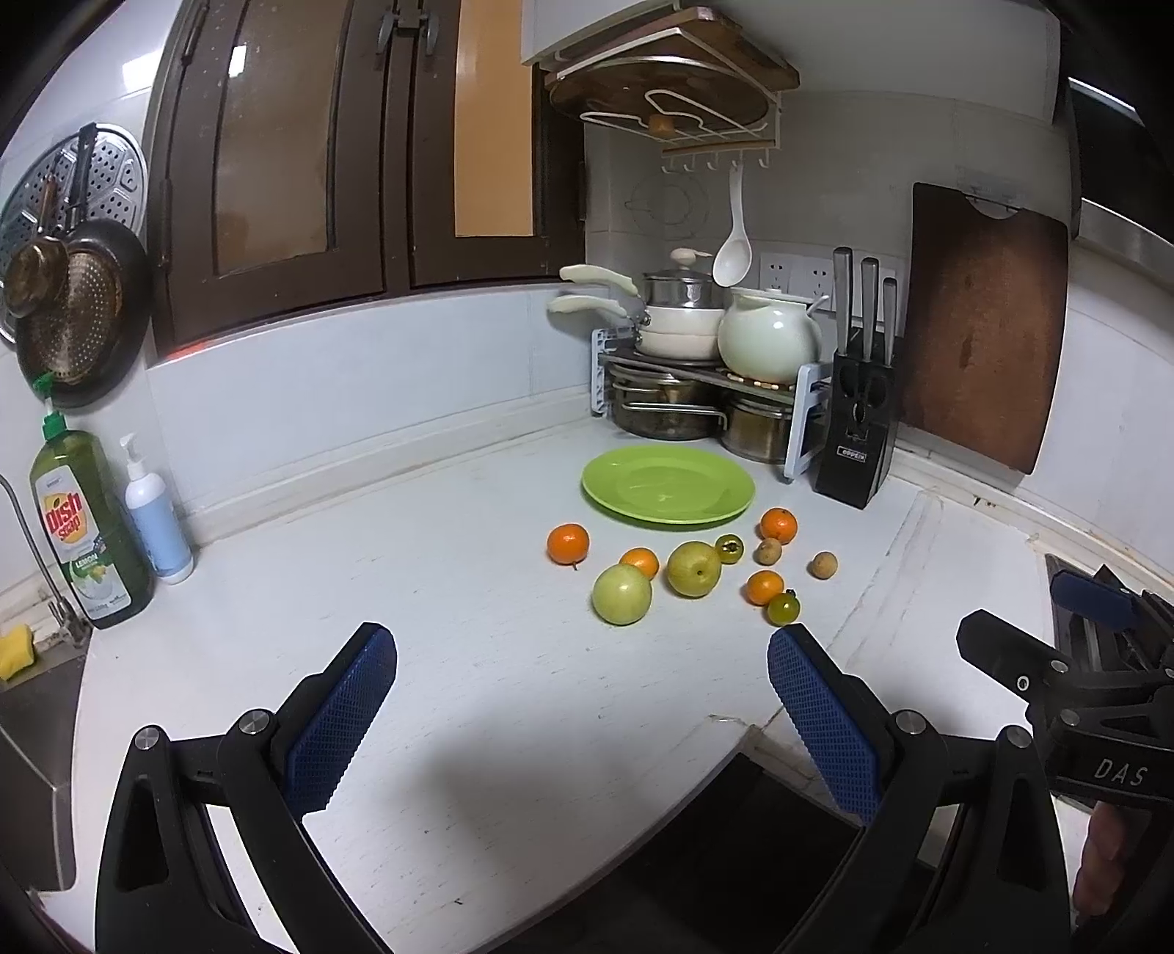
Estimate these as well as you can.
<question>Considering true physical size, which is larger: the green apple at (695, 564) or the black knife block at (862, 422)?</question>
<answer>black knife block</answer>
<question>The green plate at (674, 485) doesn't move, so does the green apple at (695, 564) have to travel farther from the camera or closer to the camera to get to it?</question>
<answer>farther</answer>
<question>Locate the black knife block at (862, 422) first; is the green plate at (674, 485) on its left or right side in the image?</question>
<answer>left</answer>
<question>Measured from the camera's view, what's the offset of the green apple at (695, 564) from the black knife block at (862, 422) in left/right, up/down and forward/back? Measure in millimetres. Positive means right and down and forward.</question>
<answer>-266, 154, -124</answer>
